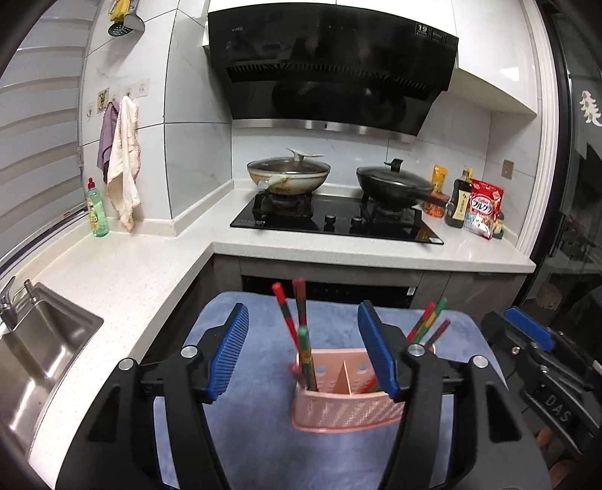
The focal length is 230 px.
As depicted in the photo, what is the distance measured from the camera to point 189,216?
734 millimetres

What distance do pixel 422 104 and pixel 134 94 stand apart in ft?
3.59

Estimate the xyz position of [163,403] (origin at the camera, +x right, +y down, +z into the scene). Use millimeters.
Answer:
(-232, 267, 267)

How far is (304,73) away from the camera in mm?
725

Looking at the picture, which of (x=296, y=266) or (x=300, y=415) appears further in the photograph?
(x=296, y=266)

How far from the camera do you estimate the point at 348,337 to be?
1.481ft

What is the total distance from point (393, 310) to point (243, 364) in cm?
37.4

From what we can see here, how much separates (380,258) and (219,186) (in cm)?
77.9

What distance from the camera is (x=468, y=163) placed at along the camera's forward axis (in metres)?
1.02

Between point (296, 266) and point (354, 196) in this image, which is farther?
point (354, 196)

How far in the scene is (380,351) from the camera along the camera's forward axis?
0.08 metres

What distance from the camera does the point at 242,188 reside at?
1.18 metres

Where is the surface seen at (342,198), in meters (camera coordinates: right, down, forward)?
(0.198, -0.226, 1.099)

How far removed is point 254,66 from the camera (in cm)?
67.4

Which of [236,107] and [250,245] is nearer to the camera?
[250,245]

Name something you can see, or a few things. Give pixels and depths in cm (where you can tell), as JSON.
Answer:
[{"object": "blue mat", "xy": [256, 422], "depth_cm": 27.5}, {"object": "black hob", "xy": [339, 222], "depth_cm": 82.5}, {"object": "pink divided utensil holder", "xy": [346, 411], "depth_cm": 22.9}, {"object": "white counter", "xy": [124, 279], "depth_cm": 45.2}, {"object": "steel sink", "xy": [41, 351]}, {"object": "green bottle", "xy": [97, 211]}]

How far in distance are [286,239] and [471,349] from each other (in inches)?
23.67

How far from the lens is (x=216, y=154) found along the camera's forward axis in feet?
3.02
